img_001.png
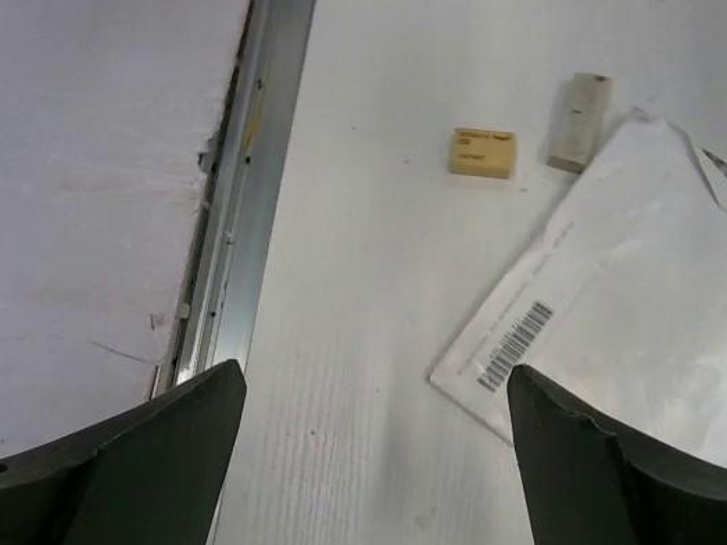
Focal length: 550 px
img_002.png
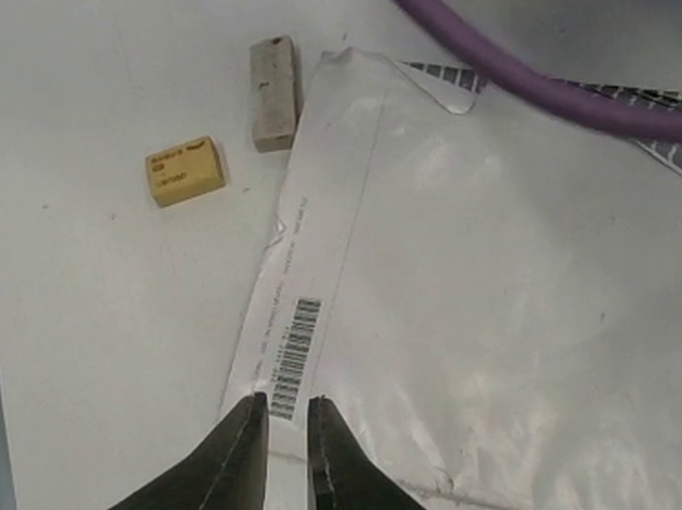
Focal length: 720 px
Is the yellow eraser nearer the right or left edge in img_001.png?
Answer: right
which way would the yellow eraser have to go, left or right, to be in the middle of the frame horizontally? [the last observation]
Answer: right
